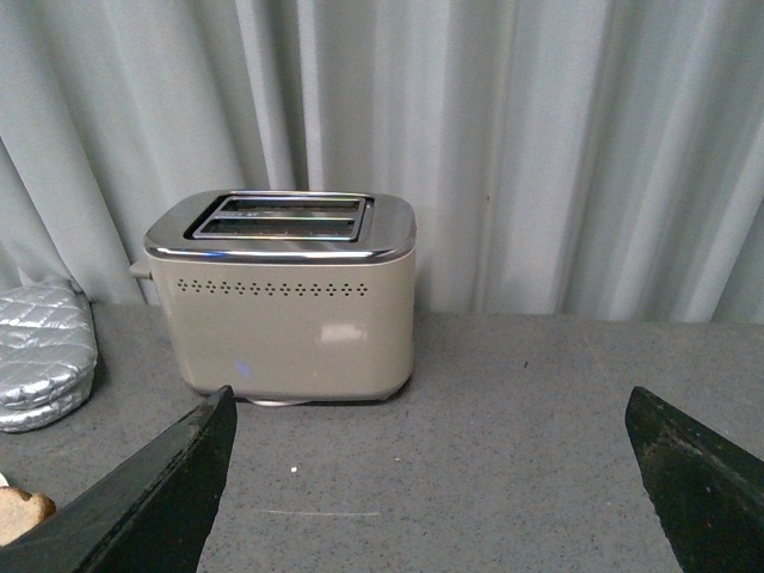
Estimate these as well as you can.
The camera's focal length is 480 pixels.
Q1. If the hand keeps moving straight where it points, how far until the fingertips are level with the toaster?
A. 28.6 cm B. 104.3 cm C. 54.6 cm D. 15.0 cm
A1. A.

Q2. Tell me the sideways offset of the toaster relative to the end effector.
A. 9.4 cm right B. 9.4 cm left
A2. B.

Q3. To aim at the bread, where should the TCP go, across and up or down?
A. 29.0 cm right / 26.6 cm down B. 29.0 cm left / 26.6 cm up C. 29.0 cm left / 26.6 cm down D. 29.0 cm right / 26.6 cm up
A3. C.

